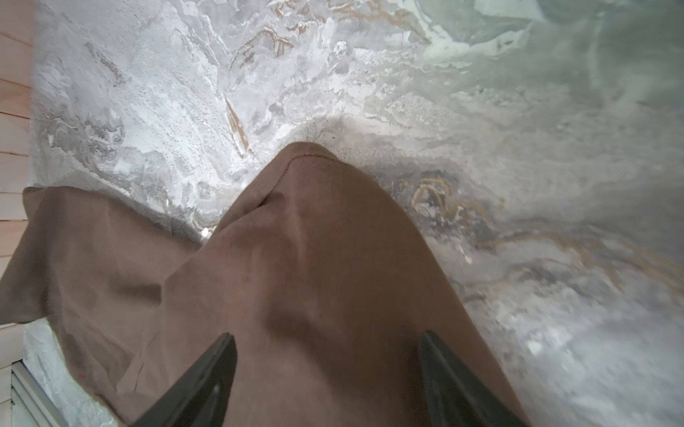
How much more distant than the spot at (x=181, y=385) is the spot at (x=67, y=128) (millimeters)? Leave out the unit. Answer: 284
How much more distant than the spot at (x=518, y=234) is the spot at (x=343, y=83) (millimeters)? Leave out the unit. Answer: 40
How much more distant than the spot at (x=372, y=163) is the spot at (x=124, y=89) (millimeters)? Leave out the unit. Answer: 129
Report the depth value at the spot at (x=42, y=164). Give it in millimeters. Leave out the unit. Answer: 399
Between the spot at (x=124, y=89) and the spot at (x=181, y=385), what's the distance (millimeters)? Leave out the unit. Answer: 335
need distance the spot at (x=67, y=128) to the spot at (x=372, y=163)
Give it in millimeters. Leave out the unit. Answer: 464
